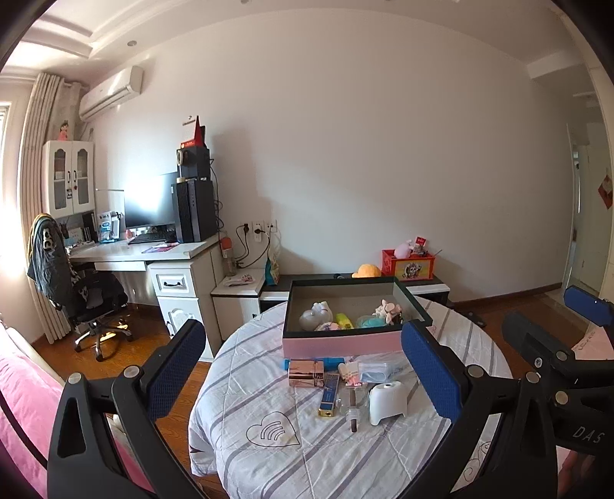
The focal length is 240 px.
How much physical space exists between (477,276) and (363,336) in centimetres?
185.9

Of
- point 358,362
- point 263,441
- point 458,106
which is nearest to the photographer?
point 263,441

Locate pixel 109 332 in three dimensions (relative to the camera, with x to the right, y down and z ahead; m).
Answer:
(-1.610, 0.675, 1.405)

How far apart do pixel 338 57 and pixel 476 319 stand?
2.290m

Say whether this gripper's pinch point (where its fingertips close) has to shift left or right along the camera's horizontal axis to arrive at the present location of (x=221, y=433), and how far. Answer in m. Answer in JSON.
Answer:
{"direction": "left", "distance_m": 0.107}

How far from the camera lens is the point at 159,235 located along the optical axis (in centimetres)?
148.0

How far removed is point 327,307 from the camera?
18.87 inches

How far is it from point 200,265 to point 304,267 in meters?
0.722

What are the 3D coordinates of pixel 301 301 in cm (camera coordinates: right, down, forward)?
(0.0, 12.6, 59.6)

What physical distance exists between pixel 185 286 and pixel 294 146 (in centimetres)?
109.1

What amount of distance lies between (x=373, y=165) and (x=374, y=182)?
0.116m

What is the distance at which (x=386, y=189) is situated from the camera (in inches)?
58.71

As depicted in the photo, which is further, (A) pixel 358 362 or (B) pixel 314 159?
(B) pixel 314 159

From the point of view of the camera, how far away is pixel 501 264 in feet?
5.142

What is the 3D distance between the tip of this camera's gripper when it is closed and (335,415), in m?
0.236

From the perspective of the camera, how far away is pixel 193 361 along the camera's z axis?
89mm

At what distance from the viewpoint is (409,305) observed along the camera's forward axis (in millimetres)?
490

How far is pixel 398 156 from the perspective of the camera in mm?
1433

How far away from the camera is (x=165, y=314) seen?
3.948 feet

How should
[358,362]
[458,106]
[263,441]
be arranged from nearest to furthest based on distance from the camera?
[263,441] < [358,362] < [458,106]

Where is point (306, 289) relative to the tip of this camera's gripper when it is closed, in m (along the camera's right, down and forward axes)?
(0.012, 0.060, 0.475)

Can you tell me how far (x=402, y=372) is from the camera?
331 millimetres

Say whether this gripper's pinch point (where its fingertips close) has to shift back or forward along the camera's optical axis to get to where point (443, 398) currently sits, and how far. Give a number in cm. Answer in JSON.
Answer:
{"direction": "back", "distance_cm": 6.9}

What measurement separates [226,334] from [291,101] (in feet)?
5.259

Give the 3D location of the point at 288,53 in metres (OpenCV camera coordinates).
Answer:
(-0.098, -1.456, 1.275)

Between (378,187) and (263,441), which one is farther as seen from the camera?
(378,187)
